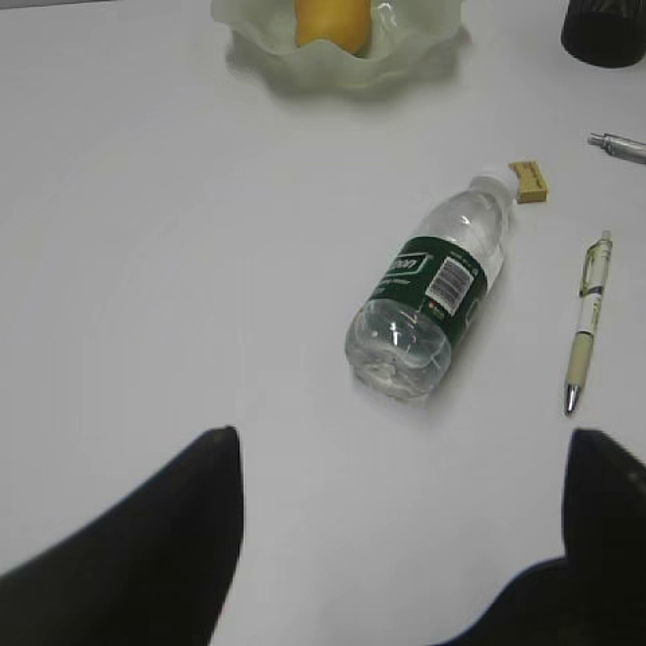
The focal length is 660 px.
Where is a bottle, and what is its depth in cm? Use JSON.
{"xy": [405, 333], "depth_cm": 34.9}
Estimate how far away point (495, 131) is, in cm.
53.0
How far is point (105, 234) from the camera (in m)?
0.449
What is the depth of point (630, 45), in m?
0.574
